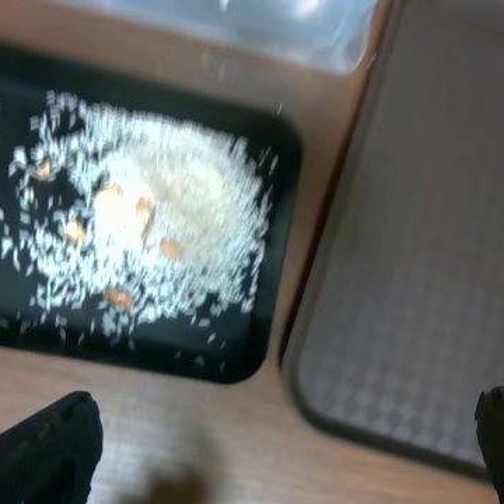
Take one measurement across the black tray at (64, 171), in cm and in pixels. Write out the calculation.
Real size ≈ 19.2 cm
Edges: (35, 350), (82, 65)
Size in the image = √((82 - 35)² + (350 - 65)²) = 289 px
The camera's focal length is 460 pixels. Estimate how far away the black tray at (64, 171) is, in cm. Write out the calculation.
Depth = focal length × real size / size in the image = 460 × 19.2 / 289 = 30.6 cm
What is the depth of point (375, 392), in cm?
33.6
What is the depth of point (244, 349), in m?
0.323
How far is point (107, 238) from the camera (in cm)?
31.4
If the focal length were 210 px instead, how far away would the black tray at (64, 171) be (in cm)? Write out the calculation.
Depth = focal length × real size / size in the image = 210 × 19.2 / 289 = 14.0 cm
